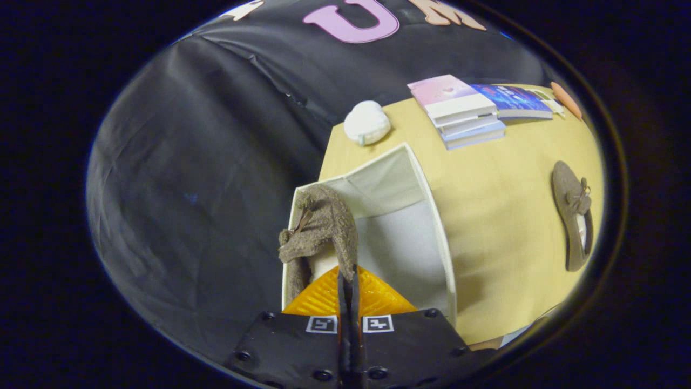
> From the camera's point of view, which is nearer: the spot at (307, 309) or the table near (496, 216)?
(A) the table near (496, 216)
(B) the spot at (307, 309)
B
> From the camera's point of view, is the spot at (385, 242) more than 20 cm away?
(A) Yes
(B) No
A
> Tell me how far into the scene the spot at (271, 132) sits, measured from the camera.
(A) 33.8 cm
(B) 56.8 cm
B
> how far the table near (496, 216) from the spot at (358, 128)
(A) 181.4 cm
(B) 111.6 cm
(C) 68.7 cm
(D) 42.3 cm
D
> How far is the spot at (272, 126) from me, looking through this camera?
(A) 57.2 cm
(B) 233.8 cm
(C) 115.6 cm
A
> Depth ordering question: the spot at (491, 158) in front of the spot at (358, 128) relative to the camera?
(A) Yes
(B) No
A
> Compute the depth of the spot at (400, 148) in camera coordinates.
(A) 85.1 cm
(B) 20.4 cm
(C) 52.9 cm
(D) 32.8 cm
B
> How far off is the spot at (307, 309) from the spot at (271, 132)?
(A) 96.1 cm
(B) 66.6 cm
B
